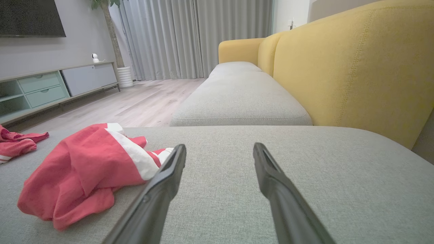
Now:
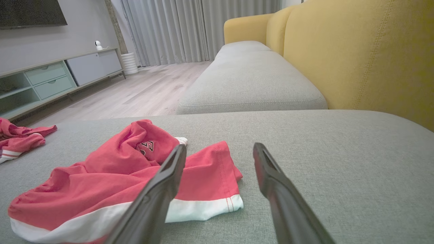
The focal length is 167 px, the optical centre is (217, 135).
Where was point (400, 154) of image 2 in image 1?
[374, 166]
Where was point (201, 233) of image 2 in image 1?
[188, 234]
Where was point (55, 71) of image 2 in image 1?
[49, 80]
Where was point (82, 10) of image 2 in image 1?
[82, 24]
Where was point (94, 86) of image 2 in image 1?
[87, 97]
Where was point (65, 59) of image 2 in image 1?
[60, 70]
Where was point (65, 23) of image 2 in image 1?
[64, 35]
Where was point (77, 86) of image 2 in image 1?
[70, 97]
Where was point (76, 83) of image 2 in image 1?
[69, 94]
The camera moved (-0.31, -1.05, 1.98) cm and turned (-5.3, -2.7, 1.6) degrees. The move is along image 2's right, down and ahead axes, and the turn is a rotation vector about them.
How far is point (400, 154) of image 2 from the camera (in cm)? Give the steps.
In image 1: (374, 166)
Lens distortion: too large to triangulate
Estimated depth ~ 24.3 cm
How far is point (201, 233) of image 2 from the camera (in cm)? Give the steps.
In image 1: (188, 234)
Lens distortion: small
Corrected for the turn = (188, 234) rotated by (5.3, 2.7, -1.6) degrees = (200, 214)
Disparity in y = 214 - 233 = -19 px
Pixels from centre = 214 - 135 = 79 px
Depth = (focal length * move down - pixels from centre * move ahead) / disparity = (167 * (-1.05) - 79 * 1.98) / (-19) = (-175.35 - 156.42) / (-19) = -331.77 / (-19) = 17.5 cm
